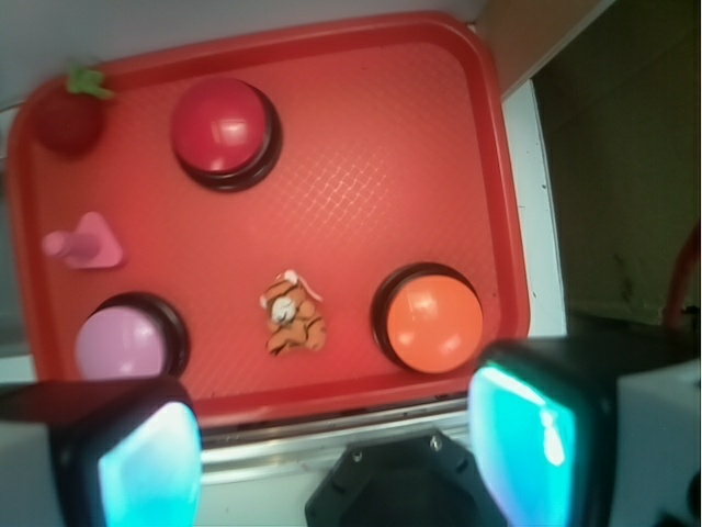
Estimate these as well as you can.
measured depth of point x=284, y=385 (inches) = 11.6
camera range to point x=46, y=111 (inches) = 10.2
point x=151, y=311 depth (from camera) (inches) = 10.7
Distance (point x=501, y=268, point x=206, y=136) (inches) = 9.8
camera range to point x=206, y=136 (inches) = 10.1
